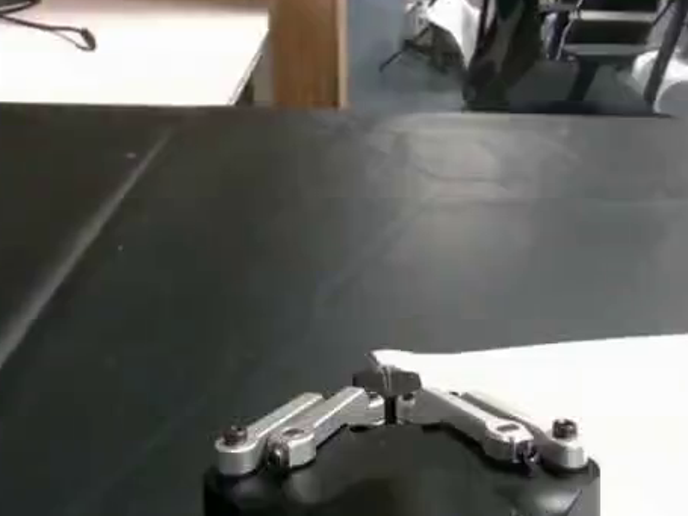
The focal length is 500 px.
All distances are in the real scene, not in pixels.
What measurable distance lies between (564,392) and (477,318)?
2.45 inches

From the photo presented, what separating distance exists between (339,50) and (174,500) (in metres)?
0.866

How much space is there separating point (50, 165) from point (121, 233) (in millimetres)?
132

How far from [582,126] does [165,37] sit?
0.626 meters

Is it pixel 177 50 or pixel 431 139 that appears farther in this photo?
pixel 177 50

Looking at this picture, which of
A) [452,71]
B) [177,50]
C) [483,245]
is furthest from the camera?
[452,71]

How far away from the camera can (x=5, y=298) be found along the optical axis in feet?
0.943

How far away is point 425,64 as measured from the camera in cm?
343.6

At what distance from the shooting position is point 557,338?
0.263m

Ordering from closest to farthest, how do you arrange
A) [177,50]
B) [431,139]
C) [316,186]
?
[316,186], [431,139], [177,50]

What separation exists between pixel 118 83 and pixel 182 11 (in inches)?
15.79

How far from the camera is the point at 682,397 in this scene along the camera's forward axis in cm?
22.6

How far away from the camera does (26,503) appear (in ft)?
0.643

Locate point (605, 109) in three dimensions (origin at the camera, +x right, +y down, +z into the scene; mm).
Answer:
(774, -438, 1441)

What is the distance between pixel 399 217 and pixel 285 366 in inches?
5.98

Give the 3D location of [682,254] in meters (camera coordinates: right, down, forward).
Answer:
(0.225, -0.002, 0.321)

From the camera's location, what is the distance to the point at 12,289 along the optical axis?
0.294 m

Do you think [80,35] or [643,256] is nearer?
[643,256]

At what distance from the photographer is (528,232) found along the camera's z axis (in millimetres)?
343

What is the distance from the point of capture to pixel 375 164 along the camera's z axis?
16.58 inches

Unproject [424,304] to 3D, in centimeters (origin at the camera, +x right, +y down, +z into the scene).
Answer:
(4.6, 2.7, 28.5)

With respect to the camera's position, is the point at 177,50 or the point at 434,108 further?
the point at 434,108

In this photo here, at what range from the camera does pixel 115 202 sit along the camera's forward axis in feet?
1.218
